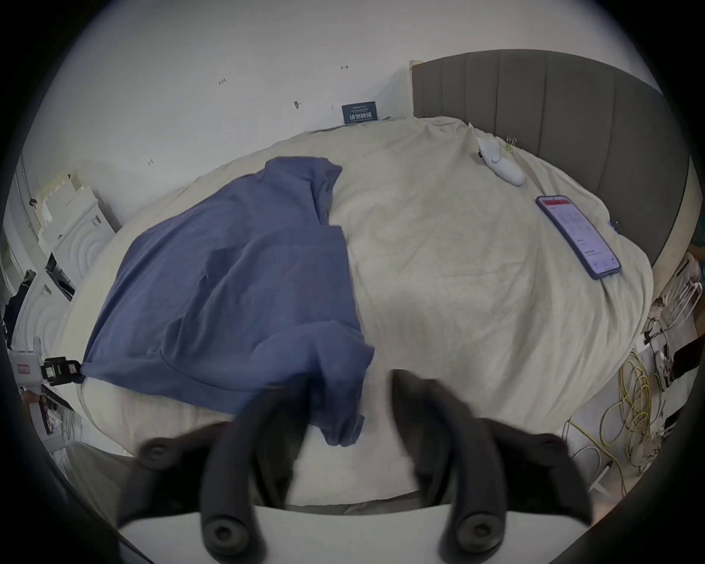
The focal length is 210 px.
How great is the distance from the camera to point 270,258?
0.215 m

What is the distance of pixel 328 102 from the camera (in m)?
0.798

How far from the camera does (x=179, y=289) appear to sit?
0.762 ft

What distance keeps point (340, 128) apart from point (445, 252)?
35.23 inches

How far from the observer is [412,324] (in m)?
0.159

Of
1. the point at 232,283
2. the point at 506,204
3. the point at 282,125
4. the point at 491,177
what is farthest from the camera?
the point at 282,125

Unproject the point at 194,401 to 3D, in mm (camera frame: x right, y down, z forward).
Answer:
(-151, 113, 140)

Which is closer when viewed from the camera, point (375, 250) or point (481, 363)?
point (481, 363)

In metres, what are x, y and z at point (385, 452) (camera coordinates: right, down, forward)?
(0.022, 0.113, 0.108)

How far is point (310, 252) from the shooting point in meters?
0.216

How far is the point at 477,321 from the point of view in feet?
0.488

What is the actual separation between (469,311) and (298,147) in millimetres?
701

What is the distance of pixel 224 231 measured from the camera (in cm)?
28.8

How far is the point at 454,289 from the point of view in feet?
0.559

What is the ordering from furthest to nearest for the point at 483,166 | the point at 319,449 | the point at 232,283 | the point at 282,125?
the point at 282,125 → the point at 483,166 → the point at 232,283 → the point at 319,449

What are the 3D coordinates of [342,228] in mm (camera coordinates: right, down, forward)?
(-13, -66, 246)

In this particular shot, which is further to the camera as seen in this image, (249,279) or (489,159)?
(489,159)

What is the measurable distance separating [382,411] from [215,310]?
0.583 ft

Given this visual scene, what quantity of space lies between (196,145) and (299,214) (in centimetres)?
118.2

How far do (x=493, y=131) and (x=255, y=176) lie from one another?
59.7 centimetres

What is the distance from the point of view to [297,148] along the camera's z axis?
1.857ft

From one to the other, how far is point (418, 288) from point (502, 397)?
115 mm

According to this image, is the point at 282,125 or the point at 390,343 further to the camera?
the point at 282,125
